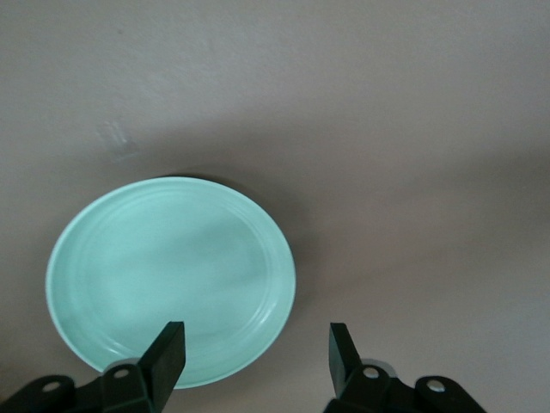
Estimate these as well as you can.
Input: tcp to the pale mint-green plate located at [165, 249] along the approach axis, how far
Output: 5 in.
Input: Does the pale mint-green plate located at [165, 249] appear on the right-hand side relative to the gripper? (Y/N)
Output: N.
